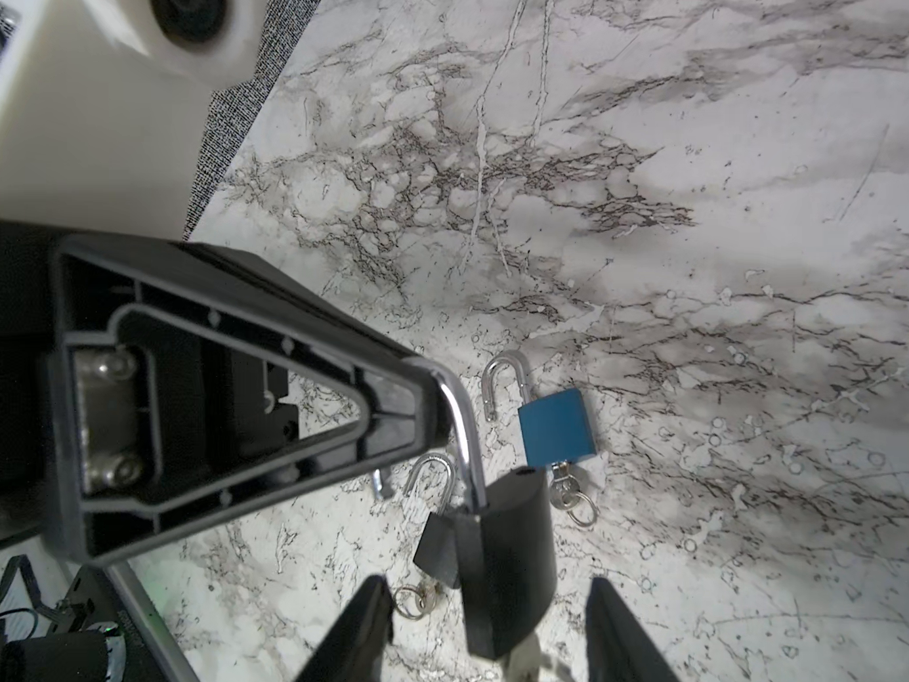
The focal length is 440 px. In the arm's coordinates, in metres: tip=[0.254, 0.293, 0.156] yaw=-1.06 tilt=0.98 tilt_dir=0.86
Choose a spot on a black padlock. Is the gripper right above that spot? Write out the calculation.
Black padlock: pixel (505, 549)
Going straight down, the gripper lands at: (484, 603)
Error right in the picture ≈ 0.011 m
Error up in the picture ≈ 0.009 m
Picture right, in the arm's axes = (cos(yaw), sin(yaw)) = (cos(-1.06), sin(-1.06)) = (0.489, -0.872)
Picture up, in the arm's axes = (-sin(yaw), cos(yaw)) = (0.872, 0.489)
Move = error right × picture right + error up × picture up = 0.011 × (0.489, -0.872) + 0.009 × (0.872, 0.489) = (0.013, -0.005) m
New position = tip + move = (0.254, 0.293) + (0.013, -0.005) = (0.267, 0.288) m
Length of the move = √(0.013² + (-0.005)²) = 0.014 m
Lined up (within 0.02 m)? 0.014 < 0.02, so yes
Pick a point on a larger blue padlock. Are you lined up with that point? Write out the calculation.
Larger blue padlock: pixel (558, 440)
Going straight down, the gripper lands at: (484, 603)
Error right in the picture ≈ -0.021 m, after correcting for the viewing angle (in raw pixels, the point is right of the landing spot)
Error up in the picture ≈ 0.063 m
Picture right, in the arm's axes = (cos(yaw), sin(yaw)) = (cos(-1.06), sin(-1.06)) = (0.489, -0.872)
Picture up, in the arm's axes = (-sin(yaw), cos(yaw)) = (0.872, 0.489)
Move = error right × picture right + error up × picture up = -0.021 × (0.489, -0.872) + 0.063 × (0.872, 0.489) = (0.045, 0.049) m
New position = tip + move = (0.254, 0.293) + (0.045, 0.049) = (0.299, 0.342) m
Length of the move = √(0.045² + 0.049²) = 0.067 m
Lined up (within 0.02 m)? 0.067 ≥ 0.02, so no
